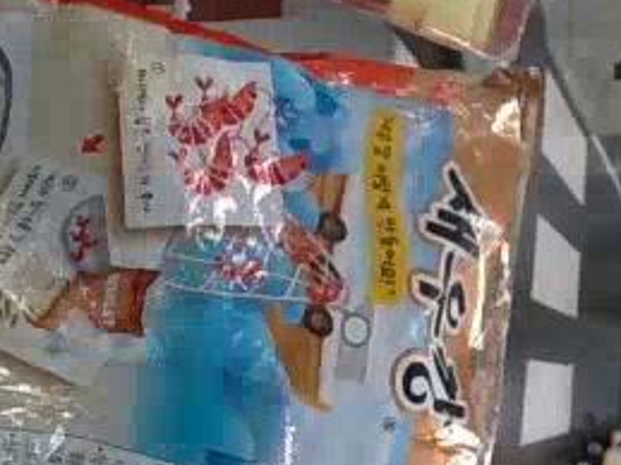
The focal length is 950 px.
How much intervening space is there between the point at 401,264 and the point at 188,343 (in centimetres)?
4.4

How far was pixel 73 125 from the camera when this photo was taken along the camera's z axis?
0.583 ft

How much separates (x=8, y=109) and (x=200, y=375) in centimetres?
6.0

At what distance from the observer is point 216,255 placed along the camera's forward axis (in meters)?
0.179

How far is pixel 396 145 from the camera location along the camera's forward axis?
0.186m

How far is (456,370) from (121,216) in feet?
0.241

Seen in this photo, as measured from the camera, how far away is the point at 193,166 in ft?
0.586

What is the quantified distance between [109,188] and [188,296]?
0.081 feet

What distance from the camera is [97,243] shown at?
177mm

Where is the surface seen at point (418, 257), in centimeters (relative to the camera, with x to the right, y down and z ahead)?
(2.1, 0.5, 18.8)

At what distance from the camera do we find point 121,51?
0.179m

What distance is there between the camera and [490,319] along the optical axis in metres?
0.194

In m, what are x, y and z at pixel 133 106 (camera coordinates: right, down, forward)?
(-0.032, -0.023, 0.178)

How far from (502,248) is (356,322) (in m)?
0.035

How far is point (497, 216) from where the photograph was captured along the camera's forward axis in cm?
19.2

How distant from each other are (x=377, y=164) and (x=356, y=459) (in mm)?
58

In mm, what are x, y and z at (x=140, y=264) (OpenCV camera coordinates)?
(-32, 6, 178)

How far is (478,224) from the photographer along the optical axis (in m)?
0.191
